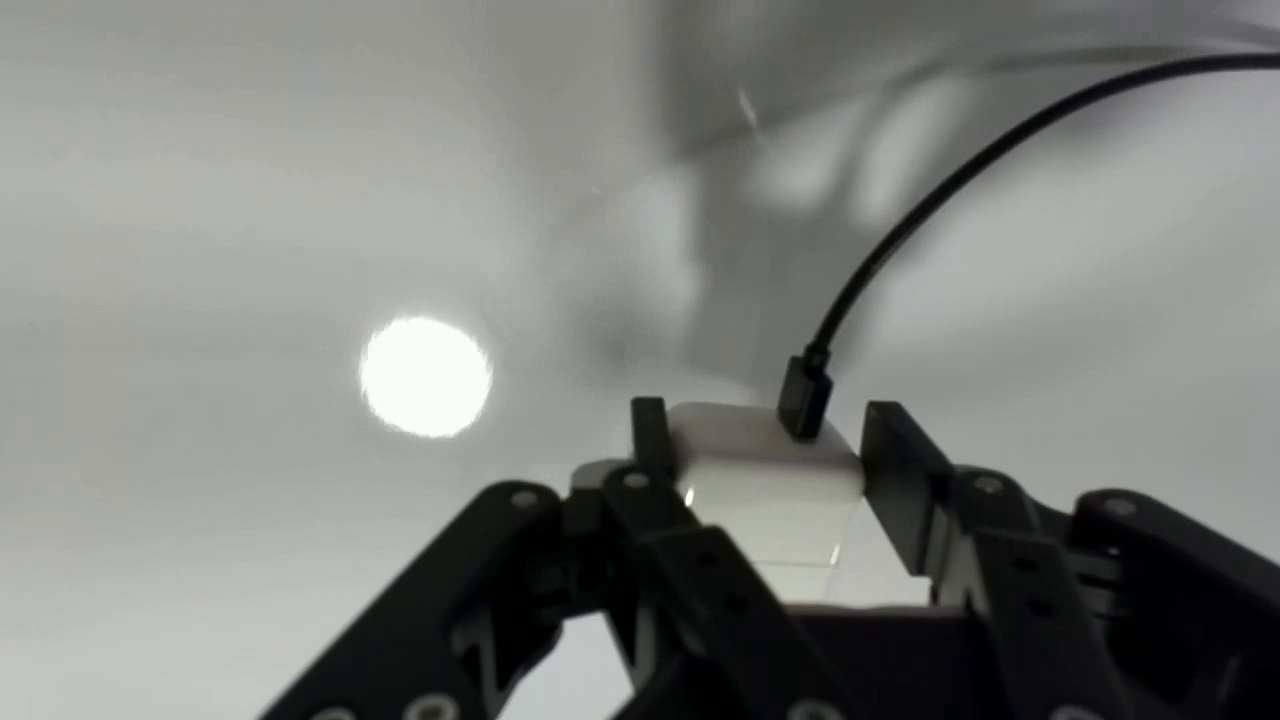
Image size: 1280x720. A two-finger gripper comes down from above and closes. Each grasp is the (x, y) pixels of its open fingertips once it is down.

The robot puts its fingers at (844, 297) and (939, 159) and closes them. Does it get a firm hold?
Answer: No

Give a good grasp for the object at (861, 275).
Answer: [[909, 150], [959, 227]]

